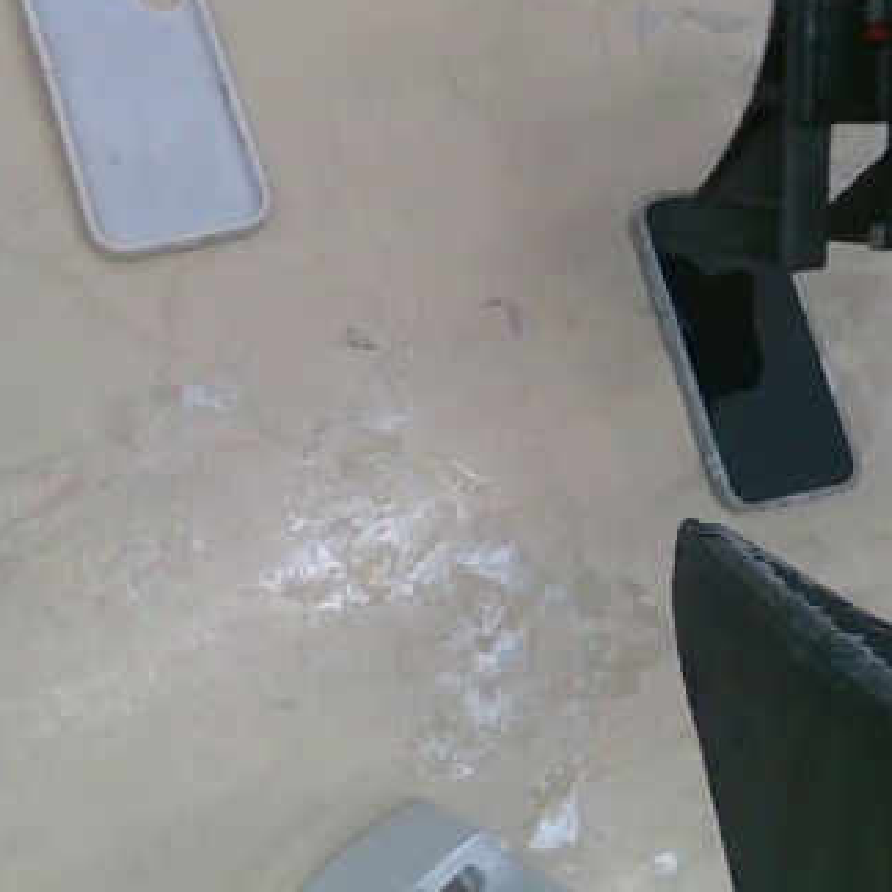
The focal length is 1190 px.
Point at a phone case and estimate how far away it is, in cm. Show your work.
Position in the image: (130, 50)
Edges: (57, 108), (224, 59)
Span in the image = sqrt((224 - 57)^2 + (108 - 59)^2) = 174 px
Physical span: about 7.5 cm
Depth = focal length * physical span / span in the image = 1190 * 7.5 / 174 = 51.3 cm
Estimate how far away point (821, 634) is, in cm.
10.2
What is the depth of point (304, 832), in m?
0.42
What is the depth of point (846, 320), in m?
0.57
